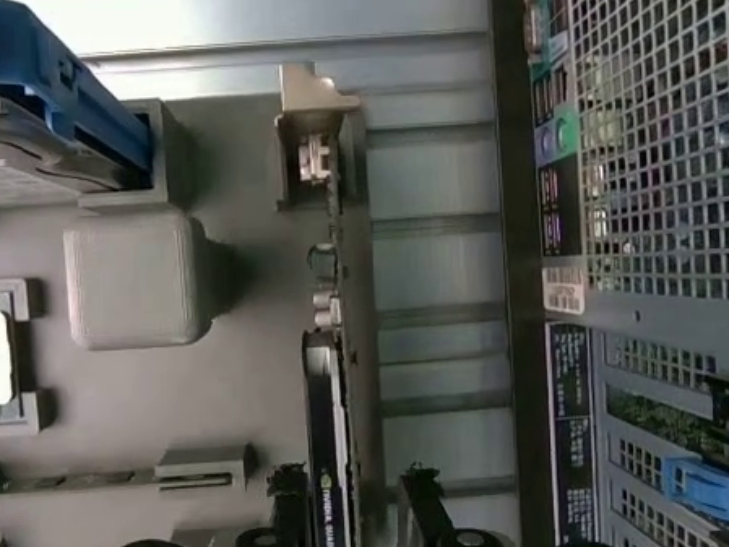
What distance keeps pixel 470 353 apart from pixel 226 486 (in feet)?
0.39

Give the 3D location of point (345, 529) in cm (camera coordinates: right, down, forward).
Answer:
(-0.6, 8.3, 20.2)

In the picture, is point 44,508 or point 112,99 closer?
point 112,99

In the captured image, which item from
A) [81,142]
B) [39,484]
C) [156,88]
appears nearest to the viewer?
[81,142]

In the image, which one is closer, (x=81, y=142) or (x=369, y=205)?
(x=81, y=142)

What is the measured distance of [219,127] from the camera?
0.894 feet

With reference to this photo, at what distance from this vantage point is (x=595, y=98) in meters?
0.22

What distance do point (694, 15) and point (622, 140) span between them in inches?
1.81

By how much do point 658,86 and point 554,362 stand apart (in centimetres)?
12.7

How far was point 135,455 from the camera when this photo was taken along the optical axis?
0.27 metres

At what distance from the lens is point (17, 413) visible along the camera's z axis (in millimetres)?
250

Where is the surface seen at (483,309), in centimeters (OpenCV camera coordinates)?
(5.2, 1.6, 28.6)

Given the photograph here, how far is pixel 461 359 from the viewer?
0.29m

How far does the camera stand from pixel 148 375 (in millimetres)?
267

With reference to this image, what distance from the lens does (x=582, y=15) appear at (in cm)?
22.6

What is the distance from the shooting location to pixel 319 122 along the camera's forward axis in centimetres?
17.3

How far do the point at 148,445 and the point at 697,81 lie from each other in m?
0.24

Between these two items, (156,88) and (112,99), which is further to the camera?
(156,88)

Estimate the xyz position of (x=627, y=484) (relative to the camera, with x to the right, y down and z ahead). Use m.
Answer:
(0.103, 0.083, 0.254)

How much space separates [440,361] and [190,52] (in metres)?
0.17

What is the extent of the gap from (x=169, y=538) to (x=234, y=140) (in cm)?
17.4

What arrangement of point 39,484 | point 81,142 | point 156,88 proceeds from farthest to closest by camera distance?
1. point 156,88
2. point 39,484
3. point 81,142

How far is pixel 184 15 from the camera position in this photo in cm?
27.5
